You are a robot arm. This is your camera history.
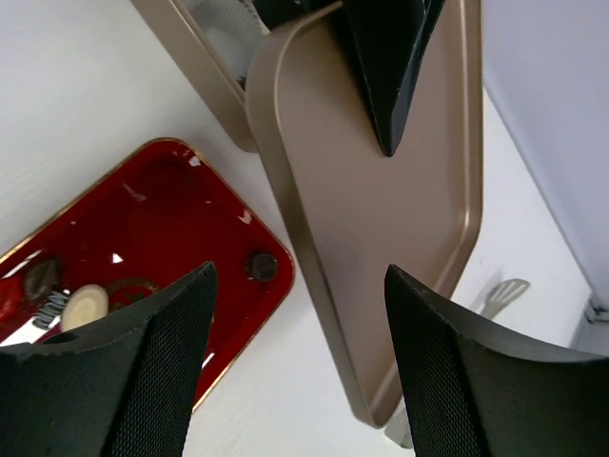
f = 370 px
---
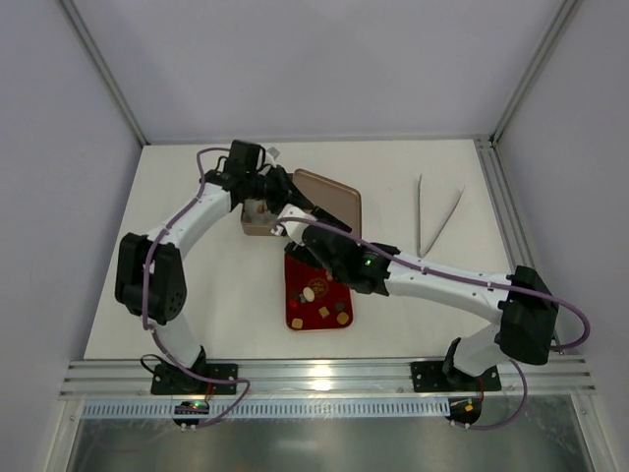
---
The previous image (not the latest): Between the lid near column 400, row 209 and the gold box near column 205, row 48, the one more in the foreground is the lid.
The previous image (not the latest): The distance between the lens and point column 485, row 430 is 6.6 centimeters.
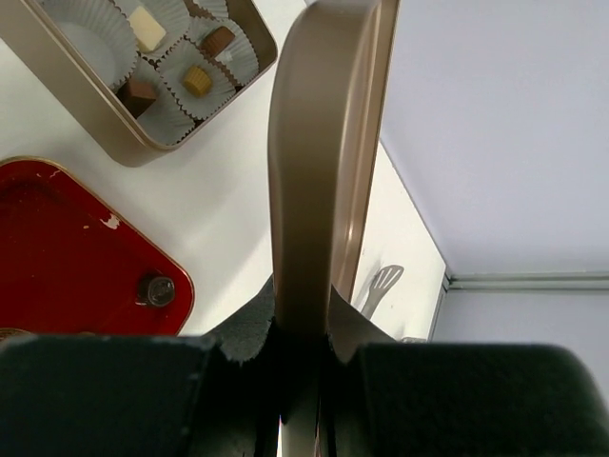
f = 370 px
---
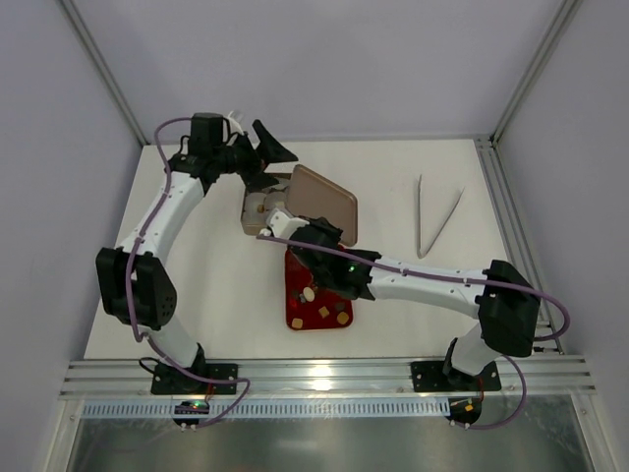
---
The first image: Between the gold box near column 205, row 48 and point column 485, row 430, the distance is 28.0 centimeters.
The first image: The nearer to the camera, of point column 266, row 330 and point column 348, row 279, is point column 348, row 279.
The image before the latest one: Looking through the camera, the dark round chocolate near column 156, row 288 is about 29.5 centimeters away.
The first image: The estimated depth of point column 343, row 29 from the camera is 12.8 centimeters.
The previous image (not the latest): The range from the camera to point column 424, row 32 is 49.7 centimeters.
